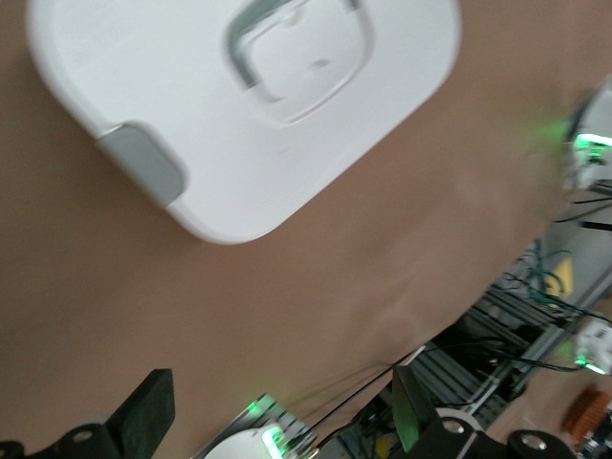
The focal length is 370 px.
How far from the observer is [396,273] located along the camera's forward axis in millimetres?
699

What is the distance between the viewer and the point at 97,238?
0.42 metres

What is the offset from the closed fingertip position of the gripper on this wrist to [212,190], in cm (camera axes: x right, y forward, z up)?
(-7.0, 14.6, 9.8)

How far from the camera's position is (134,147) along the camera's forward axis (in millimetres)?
268

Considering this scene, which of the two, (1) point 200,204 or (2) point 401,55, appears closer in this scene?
(1) point 200,204

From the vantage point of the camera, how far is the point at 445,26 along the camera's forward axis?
369 millimetres

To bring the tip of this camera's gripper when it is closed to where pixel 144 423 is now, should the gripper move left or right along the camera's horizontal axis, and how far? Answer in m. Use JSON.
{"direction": "left", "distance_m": 0.045}

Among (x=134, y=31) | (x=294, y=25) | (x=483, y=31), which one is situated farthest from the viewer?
(x=483, y=31)

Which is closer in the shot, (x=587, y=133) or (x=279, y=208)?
(x=279, y=208)

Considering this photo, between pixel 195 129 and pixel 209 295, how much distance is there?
290 mm

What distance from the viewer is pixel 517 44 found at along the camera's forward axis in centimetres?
63.9

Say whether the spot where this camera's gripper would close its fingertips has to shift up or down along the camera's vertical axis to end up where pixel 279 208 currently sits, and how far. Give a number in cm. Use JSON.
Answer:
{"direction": "up", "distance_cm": 8.5}

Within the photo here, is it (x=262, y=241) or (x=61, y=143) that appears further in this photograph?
(x=262, y=241)

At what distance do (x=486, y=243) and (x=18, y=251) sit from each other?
81.9 centimetres

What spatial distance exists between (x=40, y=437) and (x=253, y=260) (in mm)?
349

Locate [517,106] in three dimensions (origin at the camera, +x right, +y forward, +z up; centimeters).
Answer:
(39.7, 70.0, 24.2)

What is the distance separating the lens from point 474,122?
0.66m

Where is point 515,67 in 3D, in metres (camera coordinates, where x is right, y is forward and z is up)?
(0.370, 0.657, 0.297)

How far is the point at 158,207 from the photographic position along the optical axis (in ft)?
1.44

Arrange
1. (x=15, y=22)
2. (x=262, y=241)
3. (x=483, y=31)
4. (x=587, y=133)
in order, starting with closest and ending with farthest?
(x=15, y=22)
(x=262, y=241)
(x=483, y=31)
(x=587, y=133)

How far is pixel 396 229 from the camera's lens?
654 millimetres

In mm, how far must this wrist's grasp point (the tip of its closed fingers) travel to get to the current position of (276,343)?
467

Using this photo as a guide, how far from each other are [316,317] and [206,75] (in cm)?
45.6

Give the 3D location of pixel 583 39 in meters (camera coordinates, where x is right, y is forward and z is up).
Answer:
(0.542, 0.726, 0.383)

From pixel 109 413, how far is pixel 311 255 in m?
0.36

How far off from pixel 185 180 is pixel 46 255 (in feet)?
0.73

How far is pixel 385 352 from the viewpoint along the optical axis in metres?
0.78
